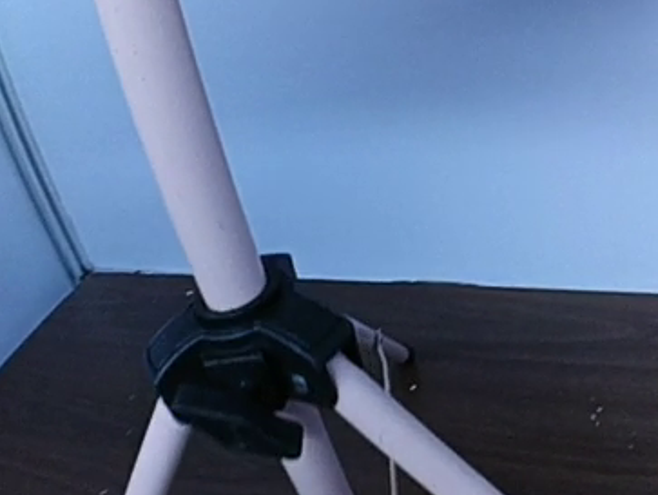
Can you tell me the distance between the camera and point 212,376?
165mm

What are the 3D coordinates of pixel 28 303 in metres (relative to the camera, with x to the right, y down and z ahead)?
(-0.410, 0.068, 0.769)

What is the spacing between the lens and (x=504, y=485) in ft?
1.20

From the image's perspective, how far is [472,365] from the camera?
47.0 centimetres

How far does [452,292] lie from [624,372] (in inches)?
7.23

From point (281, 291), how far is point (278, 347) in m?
0.02

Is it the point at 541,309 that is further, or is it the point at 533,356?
the point at 541,309

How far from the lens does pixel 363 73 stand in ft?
1.66

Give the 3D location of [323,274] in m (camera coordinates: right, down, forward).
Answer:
(-0.006, 0.028, 0.641)

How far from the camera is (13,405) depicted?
588 millimetres

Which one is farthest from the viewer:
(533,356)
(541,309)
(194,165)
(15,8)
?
(15,8)

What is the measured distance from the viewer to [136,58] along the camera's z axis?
136 millimetres

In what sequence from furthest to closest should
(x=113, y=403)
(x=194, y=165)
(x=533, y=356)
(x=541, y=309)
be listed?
(x=113, y=403)
(x=541, y=309)
(x=533, y=356)
(x=194, y=165)

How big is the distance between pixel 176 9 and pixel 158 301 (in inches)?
22.70

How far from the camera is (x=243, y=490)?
0.42 m

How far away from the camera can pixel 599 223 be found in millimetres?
483

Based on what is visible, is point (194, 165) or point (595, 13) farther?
point (595, 13)

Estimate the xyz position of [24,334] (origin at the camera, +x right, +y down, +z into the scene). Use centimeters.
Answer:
(-41.6, 10.8, 76.3)

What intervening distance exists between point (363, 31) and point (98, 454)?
1.374ft

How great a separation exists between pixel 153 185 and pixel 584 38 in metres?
0.48

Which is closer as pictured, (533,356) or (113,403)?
(533,356)

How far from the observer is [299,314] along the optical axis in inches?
6.70
